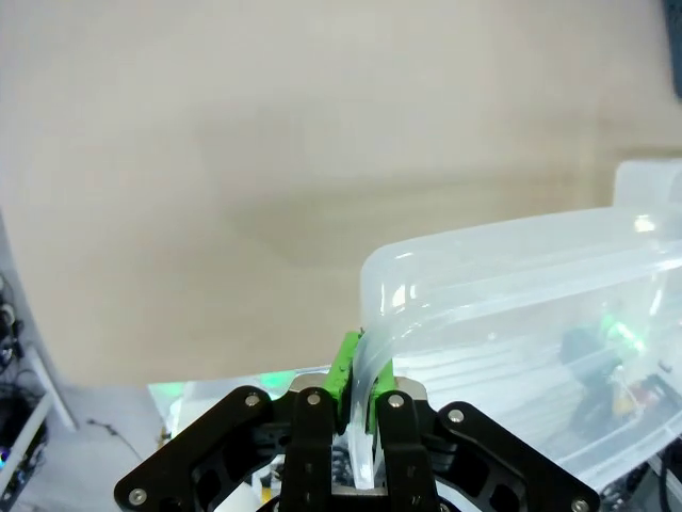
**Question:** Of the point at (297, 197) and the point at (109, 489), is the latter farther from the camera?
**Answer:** yes

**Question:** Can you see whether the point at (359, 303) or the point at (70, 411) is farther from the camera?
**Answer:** In this photo, of the point at (359, 303) and the point at (70, 411), the more distant one is the point at (70, 411).

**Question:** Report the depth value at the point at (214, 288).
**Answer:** Measured from the camera, the point at (214, 288) is 14.3 in away.

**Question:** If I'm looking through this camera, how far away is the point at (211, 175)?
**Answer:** The camera sees the point at (211, 175) at a depth of 12.8 in.

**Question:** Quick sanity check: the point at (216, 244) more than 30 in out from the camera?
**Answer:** no

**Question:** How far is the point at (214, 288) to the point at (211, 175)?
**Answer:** The point at (214, 288) and the point at (211, 175) are 4.3 in apart.

